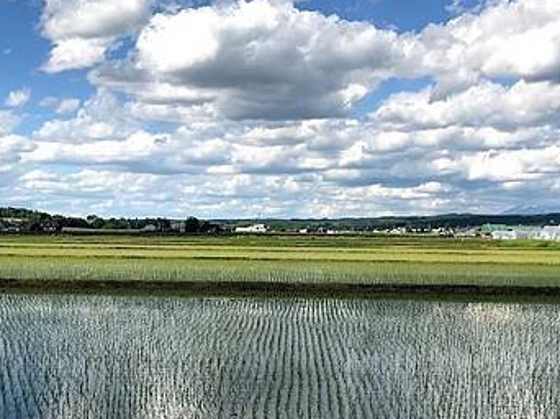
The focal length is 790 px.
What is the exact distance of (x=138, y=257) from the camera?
1615 inches

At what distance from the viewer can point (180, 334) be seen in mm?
17818

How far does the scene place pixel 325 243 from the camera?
70.1 metres

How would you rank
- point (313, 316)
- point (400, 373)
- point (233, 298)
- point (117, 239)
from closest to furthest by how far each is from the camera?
point (400, 373) < point (313, 316) < point (233, 298) < point (117, 239)

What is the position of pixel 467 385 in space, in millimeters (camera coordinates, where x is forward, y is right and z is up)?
(12818, 3093, -2906)

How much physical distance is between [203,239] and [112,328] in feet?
180

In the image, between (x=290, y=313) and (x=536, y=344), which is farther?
(x=290, y=313)

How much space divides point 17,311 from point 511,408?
15249mm

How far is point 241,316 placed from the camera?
70.2 feet

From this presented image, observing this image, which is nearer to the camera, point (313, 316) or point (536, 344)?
point (536, 344)

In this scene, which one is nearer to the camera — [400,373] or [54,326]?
[400,373]

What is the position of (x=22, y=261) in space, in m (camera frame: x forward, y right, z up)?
(37.48, -12.24, -2.47)

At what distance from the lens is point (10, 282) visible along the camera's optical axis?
2910 centimetres

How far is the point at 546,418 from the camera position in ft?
34.9

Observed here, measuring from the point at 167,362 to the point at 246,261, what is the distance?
2563 centimetres

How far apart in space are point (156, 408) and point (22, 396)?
220 cm

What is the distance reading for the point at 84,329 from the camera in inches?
735

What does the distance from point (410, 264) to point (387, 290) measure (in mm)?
11111

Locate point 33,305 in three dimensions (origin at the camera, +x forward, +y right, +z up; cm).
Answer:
(2370, -742, -290)

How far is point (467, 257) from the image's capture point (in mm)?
46370

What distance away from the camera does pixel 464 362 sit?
15040 millimetres

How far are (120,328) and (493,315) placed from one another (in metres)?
11.0

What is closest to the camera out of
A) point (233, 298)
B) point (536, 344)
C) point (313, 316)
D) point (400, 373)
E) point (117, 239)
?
point (400, 373)
